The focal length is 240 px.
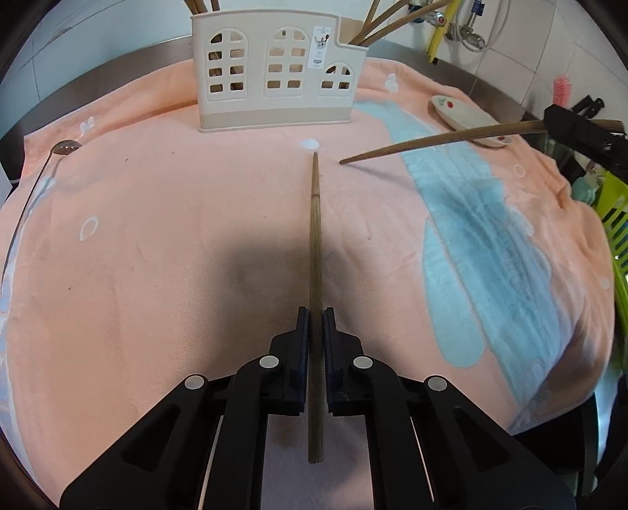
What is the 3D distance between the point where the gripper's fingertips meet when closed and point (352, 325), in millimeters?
22

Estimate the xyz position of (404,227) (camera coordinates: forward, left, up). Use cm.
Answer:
(18.3, -7.0, 2.1)

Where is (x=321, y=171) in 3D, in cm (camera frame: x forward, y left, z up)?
(20.8, -0.4, 7.3)

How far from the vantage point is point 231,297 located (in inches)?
5.20

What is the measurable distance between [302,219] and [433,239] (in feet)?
0.349

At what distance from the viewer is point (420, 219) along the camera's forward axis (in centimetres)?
19.3

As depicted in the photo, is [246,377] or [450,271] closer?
[246,377]

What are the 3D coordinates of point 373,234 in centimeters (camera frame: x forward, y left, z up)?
(17.4, -4.2, 1.4)

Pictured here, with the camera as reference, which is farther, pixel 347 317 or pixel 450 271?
pixel 450 271

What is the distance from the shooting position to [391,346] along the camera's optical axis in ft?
0.420

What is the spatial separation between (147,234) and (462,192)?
30.4 cm

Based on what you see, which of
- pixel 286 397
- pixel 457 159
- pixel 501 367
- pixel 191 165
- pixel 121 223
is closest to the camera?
pixel 286 397

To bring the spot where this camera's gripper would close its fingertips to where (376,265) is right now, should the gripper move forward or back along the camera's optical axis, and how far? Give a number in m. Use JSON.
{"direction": "forward", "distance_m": 0.028}

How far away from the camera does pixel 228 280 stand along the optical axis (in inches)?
5.42

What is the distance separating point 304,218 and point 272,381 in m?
0.122

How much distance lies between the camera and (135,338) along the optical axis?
106mm

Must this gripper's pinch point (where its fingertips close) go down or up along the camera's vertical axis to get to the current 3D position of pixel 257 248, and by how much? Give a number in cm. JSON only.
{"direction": "up", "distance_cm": 3.8}

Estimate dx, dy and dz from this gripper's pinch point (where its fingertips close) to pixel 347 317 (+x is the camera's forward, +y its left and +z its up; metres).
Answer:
(0.005, -0.018, -0.002)

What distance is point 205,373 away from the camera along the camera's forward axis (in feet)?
0.346

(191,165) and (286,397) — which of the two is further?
(191,165)

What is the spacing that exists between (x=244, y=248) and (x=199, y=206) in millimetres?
56

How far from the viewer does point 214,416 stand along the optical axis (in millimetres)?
61

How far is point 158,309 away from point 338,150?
8.49 inches

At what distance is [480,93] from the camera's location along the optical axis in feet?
1.375

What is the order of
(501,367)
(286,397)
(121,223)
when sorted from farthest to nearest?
(121,223) → (501,367) → (286,397)

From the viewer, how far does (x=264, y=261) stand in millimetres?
148

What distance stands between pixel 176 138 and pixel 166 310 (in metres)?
0.205
